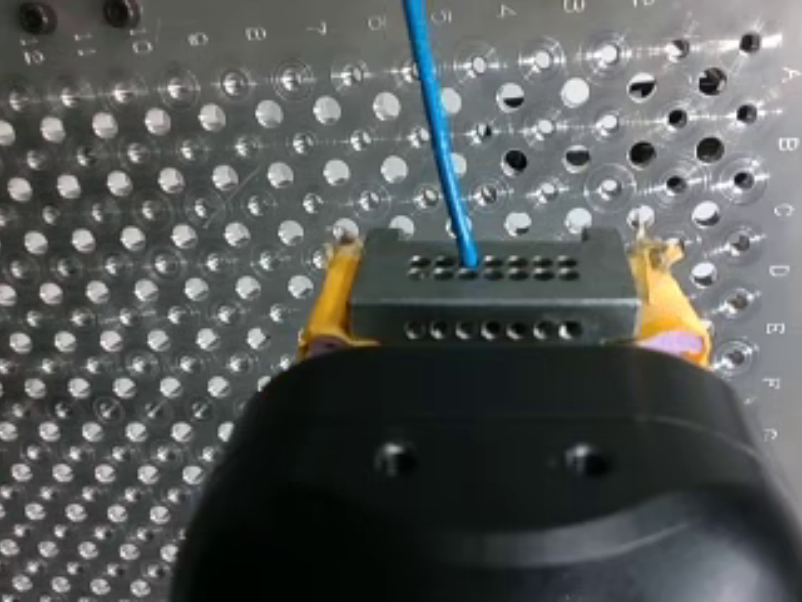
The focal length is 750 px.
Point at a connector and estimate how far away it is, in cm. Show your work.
Position in the image: (492, 312)
Edges: (354, 285), (635, 285)
Apparent size = 635 - 354 = 281 px
True size: about 4.3 cm
Depth = focal length * true size / apparent size = 750 * 4.3 / 281 = 11.5 cm
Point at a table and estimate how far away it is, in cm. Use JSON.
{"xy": [129, 189], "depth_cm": 26.7}
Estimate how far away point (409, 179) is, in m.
0.25
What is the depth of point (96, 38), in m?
0.25
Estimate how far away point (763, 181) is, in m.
0.23
